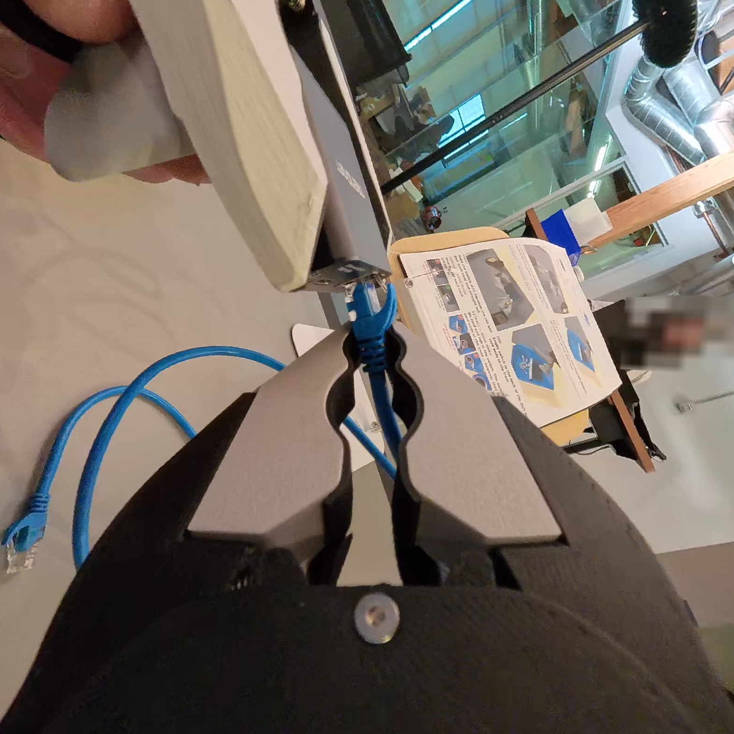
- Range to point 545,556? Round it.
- 6 centimetres.
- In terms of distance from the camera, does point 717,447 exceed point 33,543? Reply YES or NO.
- YES.
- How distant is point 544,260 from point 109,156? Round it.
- 66 centimetres.
